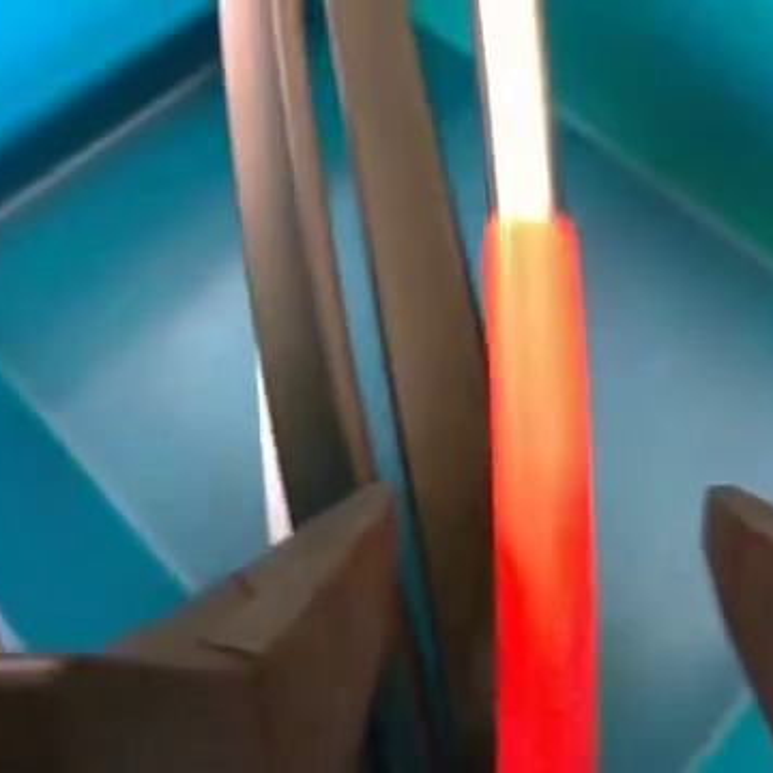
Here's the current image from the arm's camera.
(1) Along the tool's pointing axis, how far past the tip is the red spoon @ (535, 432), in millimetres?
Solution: 10 mm.
